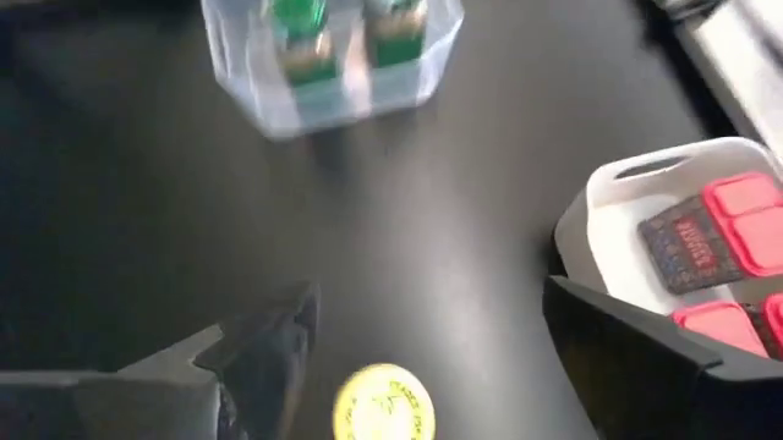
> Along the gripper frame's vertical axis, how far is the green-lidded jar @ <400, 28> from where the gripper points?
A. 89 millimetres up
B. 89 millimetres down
A. 89 millimetres up
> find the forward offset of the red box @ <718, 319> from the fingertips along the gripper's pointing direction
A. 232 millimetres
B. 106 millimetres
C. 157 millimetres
B. 106 millimetres
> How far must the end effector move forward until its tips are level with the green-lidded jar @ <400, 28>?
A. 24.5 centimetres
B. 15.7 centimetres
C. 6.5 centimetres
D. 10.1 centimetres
A. 24.5 centimetres
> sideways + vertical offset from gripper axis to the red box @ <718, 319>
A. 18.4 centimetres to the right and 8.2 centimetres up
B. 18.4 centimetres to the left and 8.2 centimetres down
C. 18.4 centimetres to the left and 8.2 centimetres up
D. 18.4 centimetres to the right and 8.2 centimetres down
D. 18.4 centimetres to the right and 8.2 centimetres down
